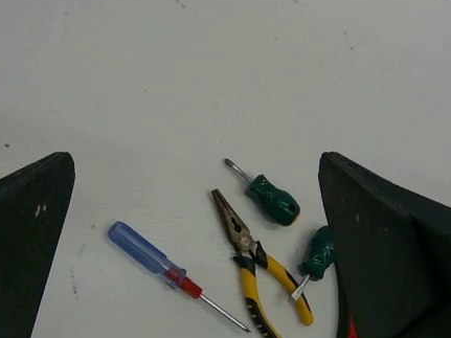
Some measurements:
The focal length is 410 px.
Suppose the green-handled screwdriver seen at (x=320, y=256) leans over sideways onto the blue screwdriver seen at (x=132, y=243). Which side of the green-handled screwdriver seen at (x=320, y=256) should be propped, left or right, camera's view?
Left.
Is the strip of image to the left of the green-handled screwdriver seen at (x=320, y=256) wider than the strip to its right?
Yes.
